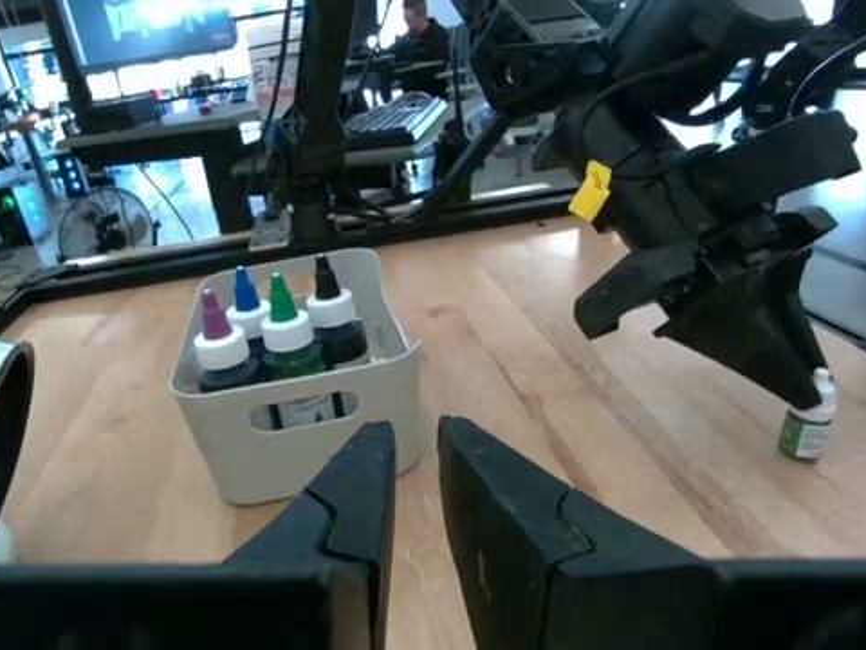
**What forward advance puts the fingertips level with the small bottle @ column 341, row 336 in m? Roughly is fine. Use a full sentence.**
In the gripper's forward direction, the gap from the tips to the small bottle @ column 341, row 336 measures 0.22m.

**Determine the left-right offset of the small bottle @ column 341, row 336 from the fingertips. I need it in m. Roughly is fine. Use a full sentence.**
The left/right displacement of the small bottle @ column 341, row 336 relative to the tool tip is 0.02m to the left.

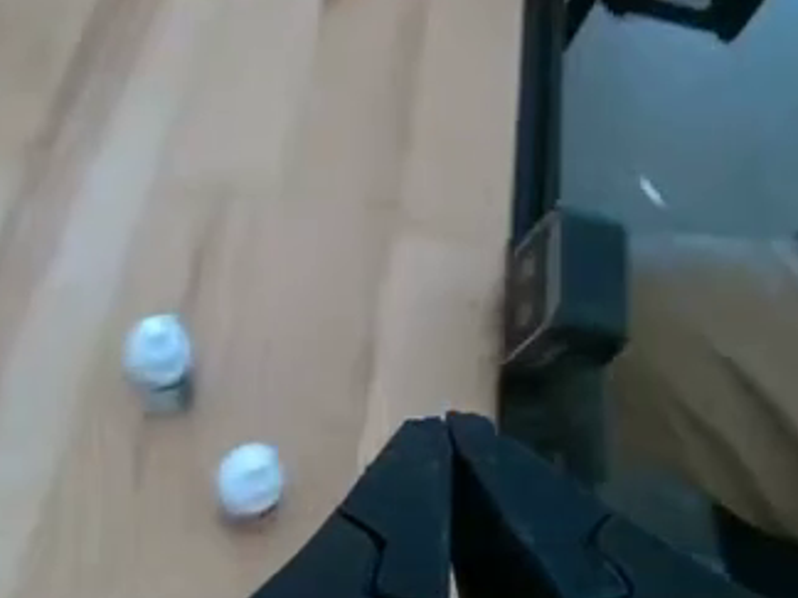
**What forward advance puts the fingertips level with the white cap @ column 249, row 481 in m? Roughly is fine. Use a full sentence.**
In the gripper's forward direction, the gap from the tips to the white cap @ column 249, row 481 measures 0.09m.

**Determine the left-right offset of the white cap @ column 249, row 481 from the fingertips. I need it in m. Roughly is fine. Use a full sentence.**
The left/right displacement of the white cap @ column 249, row 481 relative to the tool tip is 0.04m to the left.

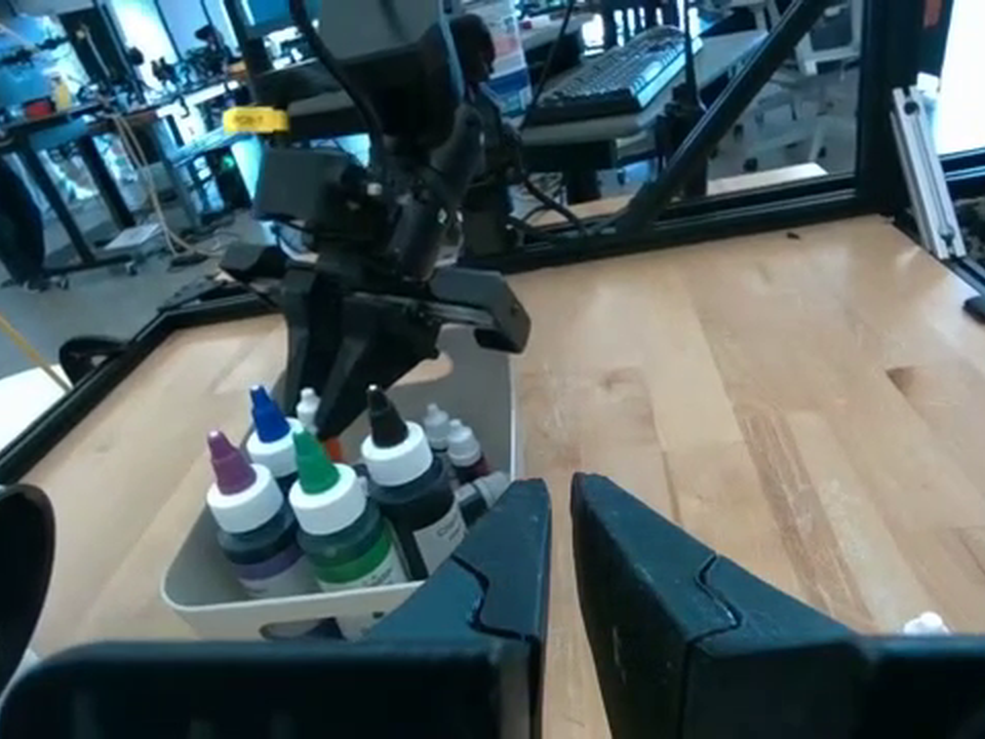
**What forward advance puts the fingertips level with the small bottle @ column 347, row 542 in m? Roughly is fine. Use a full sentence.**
In the gripper's forward direction, the gap from the tips to the small bottle @ column 347, row 542 measures 0.12m.

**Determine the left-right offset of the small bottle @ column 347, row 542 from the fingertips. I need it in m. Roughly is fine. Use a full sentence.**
The left/right displacement of the small bottle @ column 347, row 542 relative to the tool tip is 0.07m to the left.

